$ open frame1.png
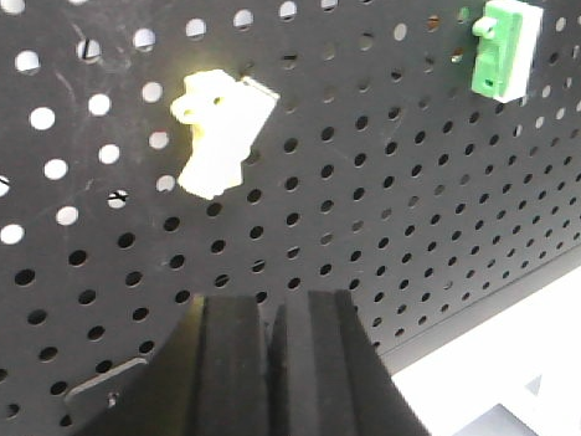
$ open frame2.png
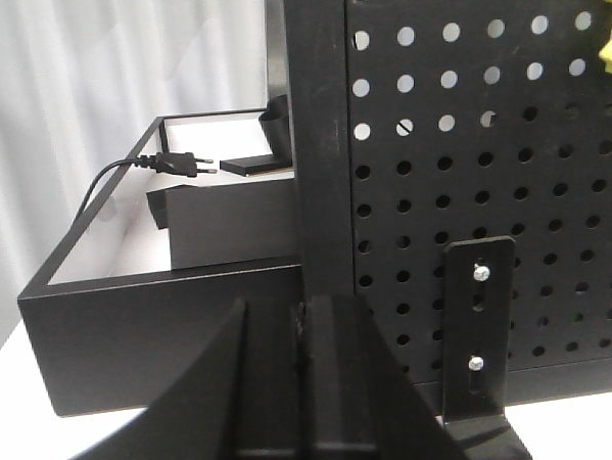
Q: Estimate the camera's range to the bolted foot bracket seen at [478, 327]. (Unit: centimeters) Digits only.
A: 22.7
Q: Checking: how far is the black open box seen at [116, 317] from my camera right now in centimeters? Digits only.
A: 24.7
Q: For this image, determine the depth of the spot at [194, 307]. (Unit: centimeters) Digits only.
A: 25.0
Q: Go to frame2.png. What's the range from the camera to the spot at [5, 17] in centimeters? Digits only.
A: 80.5
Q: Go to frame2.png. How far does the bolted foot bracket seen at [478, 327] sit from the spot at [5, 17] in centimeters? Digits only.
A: 89.8
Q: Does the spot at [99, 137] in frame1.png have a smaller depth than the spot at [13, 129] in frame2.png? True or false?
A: True.
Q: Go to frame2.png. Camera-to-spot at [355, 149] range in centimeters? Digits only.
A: 18.7
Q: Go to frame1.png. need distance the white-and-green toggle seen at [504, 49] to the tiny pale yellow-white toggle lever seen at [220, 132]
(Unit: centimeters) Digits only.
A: 12.3
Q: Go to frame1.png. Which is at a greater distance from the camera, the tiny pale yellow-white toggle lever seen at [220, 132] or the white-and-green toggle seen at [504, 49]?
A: white-and-green toggle
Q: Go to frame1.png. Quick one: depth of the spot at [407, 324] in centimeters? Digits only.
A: 31.9
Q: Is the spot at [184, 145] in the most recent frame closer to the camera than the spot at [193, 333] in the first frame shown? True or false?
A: False.
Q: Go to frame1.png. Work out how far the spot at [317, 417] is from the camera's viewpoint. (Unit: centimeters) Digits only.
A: 7.8
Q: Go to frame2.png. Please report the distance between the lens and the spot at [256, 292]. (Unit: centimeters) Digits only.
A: 24.6
